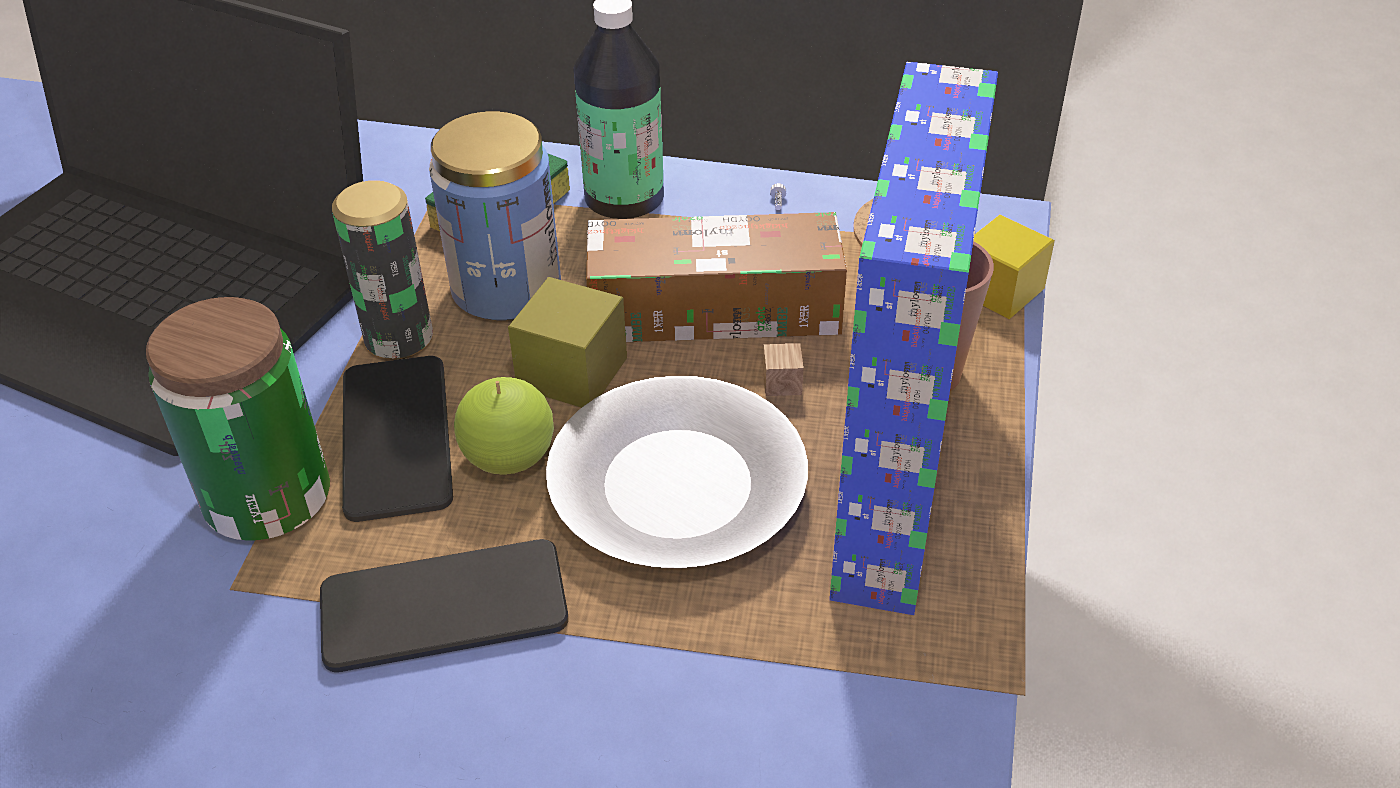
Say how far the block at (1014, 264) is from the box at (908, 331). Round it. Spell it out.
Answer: thirty-six centimetres
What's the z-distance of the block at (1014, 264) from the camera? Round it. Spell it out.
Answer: one hundred four centimetres
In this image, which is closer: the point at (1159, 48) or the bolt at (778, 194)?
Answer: the bolt at (778, 194)
